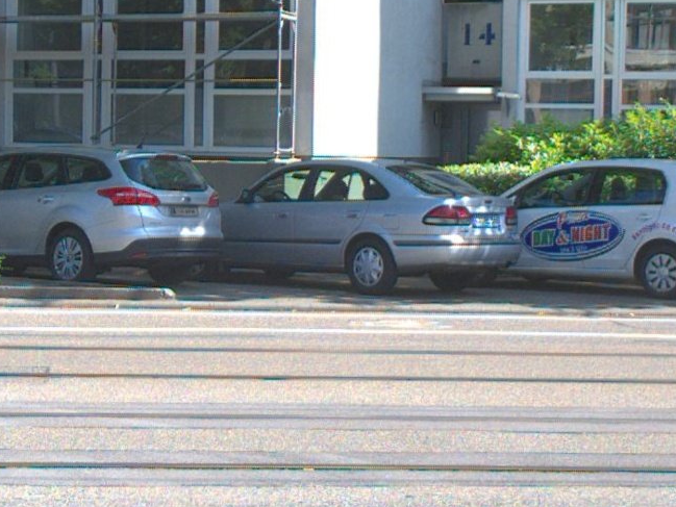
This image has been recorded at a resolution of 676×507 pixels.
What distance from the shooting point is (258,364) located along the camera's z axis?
11.8 meters

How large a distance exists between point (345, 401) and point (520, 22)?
76.1ft

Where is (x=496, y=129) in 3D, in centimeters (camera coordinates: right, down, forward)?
(275, -208, 2971)

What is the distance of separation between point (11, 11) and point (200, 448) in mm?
20491

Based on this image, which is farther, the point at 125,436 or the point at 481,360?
the point at 481,360

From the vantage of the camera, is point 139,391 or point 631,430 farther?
point 139,391

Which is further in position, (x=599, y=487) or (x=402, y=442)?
(x=402, y=442)

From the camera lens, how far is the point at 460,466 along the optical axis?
8.30m

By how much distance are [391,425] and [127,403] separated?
158cm

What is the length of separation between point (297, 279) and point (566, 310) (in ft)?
14.4

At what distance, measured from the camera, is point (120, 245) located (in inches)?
691

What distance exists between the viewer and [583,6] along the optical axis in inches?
1388

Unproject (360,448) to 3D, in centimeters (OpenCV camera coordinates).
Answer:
(11, 96, 873)

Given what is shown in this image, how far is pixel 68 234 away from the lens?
59.1 feet

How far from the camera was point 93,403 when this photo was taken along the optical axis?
32.0ft

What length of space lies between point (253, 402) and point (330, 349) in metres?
2.97

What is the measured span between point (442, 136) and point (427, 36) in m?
2.10

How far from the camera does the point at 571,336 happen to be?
14216 mm

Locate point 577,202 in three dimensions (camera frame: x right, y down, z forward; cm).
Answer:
(271, -56, 1948)

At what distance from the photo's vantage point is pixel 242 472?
8.03m

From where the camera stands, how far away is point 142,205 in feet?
57.6

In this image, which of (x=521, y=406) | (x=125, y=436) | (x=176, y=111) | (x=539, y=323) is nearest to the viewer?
(x=125, y=436)

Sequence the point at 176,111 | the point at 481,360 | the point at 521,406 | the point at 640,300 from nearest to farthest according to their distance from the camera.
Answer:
the point at 521,406, the point at 481,360, the point at 640,300, the point at 176,111
